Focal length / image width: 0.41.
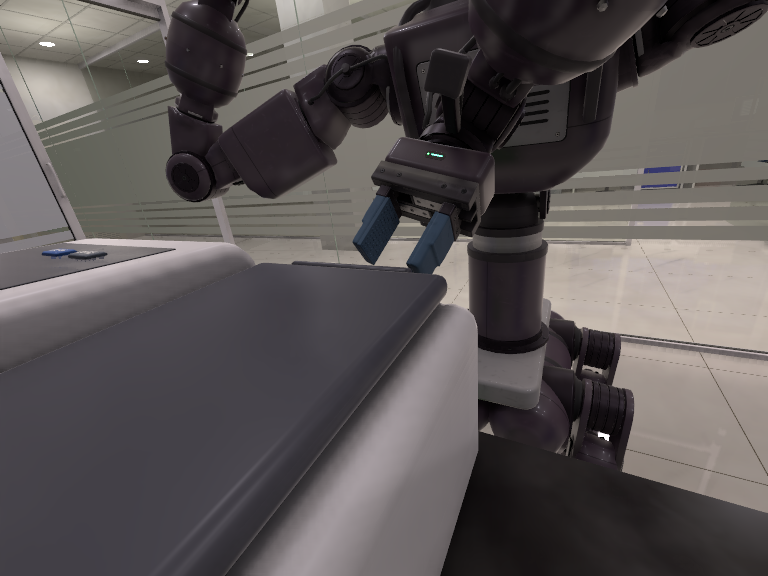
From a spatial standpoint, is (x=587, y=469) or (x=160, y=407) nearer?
(x=160, y=407)

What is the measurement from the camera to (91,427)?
0.110 meters

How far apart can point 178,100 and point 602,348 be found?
105.5cm

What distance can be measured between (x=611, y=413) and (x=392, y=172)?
2.084ft

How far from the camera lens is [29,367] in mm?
153

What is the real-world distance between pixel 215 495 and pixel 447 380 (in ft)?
0.335

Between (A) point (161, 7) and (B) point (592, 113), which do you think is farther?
(A) point (161, 7)

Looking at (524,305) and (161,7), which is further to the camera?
(161,7)

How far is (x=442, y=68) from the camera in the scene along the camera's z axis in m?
0.206

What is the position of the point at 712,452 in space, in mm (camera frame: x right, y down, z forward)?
(1078, 540, 1085)

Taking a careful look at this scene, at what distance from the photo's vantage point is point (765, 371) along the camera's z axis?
54.73 inches

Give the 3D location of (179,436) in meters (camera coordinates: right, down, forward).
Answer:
(-0.063, 0.046, 0.101)

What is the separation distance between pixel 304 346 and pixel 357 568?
0.256 feet

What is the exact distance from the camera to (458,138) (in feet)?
0.923

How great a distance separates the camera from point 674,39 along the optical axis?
381 mm

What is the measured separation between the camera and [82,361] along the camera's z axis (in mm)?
152

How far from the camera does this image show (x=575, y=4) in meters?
0.188

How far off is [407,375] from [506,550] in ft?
0.468

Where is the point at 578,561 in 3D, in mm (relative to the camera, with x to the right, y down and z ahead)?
(110, 155, 187)

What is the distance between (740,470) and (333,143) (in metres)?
1.514

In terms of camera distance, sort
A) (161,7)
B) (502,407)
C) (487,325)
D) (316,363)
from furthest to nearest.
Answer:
(161,7) → (487,325) → (502,407) → (316,363)

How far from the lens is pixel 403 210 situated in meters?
0.323

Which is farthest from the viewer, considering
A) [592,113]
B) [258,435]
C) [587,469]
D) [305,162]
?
[305,162]
